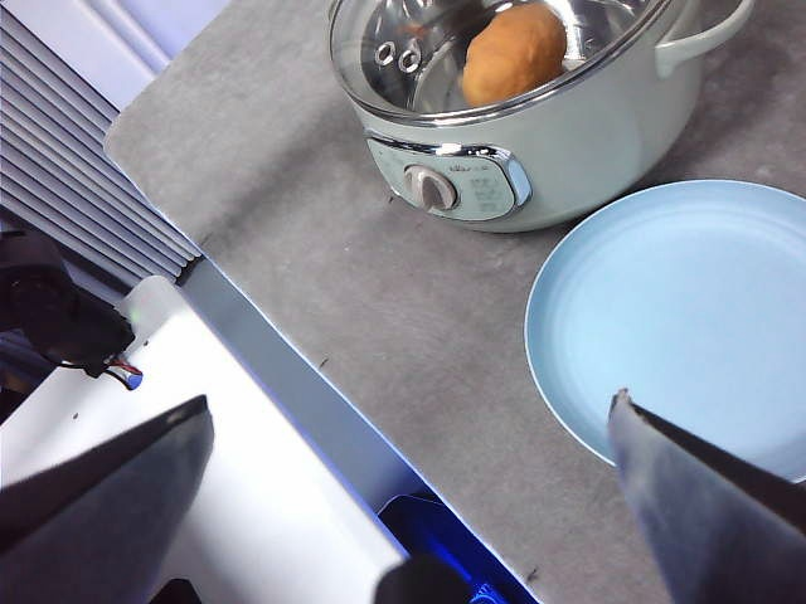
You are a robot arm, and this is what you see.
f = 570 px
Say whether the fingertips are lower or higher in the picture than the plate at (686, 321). In the picture, the fingertips appear lower than the plate at (686, 321).
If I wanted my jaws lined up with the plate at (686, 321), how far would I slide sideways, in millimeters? To line the gripper up with the plate at (686, 321), it needs to move 172 mm right.
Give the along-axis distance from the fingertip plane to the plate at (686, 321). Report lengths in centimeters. Ignoring sideways offset, the plate at (686, 321) is ahead of the fingertips along the approach axis by 21 cm.
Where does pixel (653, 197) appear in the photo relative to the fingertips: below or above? In the photo, pixel (653, 197) is above the fingertips.
